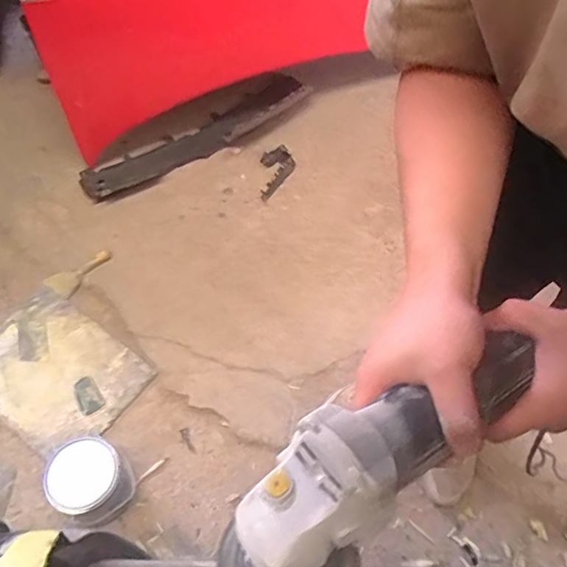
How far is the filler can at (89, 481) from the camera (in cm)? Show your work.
Endpoints: (56, 450), (118, 512)
Physical size ≈ 19.5 cm
Apparent size = √((118 − 56)² + (512 − 450)²) = 88 px
Focal length ≈ 520 px
Distance from the camera = focal length × physical size ÷ apparent size = 520 × 19.5 ÷ 88 = 115.2 cm
